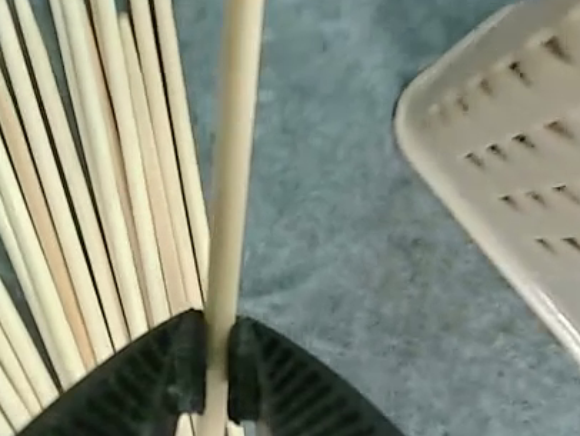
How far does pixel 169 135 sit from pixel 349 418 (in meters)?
0.131

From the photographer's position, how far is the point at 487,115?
16.2 cm

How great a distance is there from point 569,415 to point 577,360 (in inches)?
0.71

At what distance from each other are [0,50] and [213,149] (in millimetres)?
74

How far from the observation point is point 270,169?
21.2 centimetres

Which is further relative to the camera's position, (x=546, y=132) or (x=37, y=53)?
(x=37, y=53)

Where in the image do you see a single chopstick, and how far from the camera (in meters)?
(242,82), 0.105 meters

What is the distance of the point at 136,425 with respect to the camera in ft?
0.313

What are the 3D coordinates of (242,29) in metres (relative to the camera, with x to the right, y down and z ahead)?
(-0.008, -0.030, 0.101)

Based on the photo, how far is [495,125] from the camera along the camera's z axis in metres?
0.161

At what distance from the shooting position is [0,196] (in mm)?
196

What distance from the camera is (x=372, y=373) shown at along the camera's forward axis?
21.1cm

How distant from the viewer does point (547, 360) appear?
21.9 cm

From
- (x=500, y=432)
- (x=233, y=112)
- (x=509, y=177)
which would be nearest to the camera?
(x=233, y=112)

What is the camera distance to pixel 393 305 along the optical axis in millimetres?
214

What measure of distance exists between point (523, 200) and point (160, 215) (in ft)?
0.352

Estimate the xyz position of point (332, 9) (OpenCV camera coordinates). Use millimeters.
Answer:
(14, -70, 218)

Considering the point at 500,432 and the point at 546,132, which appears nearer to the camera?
the point at 546,132
